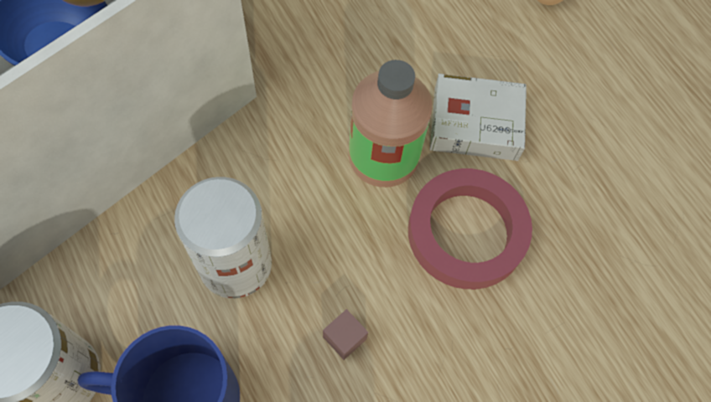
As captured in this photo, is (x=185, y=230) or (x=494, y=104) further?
(x=494, y=104)

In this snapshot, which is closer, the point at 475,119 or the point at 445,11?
the point at 475,119

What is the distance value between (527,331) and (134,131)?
387 millimetres

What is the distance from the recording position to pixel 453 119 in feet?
2.295

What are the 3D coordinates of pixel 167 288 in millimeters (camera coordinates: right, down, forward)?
(-169, 79, 650)

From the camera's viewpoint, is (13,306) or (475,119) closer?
(13,306)

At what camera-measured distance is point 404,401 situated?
61.8 centimetres

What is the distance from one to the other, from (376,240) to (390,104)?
0.143 m

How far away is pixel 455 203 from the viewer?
0.695 metres

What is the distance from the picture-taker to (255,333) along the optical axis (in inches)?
25.06

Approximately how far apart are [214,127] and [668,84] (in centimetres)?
47.4

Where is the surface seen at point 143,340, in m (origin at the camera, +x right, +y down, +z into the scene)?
(-0.160, 0.105, 0.545)

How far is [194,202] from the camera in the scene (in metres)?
0.553

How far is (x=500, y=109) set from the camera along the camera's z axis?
27.80 inches

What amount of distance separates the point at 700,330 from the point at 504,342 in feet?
0.592

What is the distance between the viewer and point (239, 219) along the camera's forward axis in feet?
1.800

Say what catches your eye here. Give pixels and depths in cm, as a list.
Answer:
- mug (168, 370): 61.7 cm
- cube (345, 334): 61.1 cm

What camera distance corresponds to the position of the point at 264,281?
649mm
